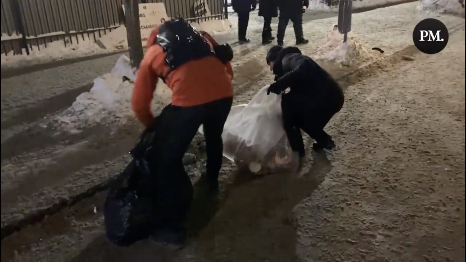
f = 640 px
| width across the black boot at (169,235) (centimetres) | 13.5 |
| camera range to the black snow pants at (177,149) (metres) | 4.493 |
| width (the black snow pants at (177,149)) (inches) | 19.9 |
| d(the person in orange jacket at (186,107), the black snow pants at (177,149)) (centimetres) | 30.0 |
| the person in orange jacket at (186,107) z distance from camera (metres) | 4.451 |
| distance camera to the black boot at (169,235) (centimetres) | 459.5 |
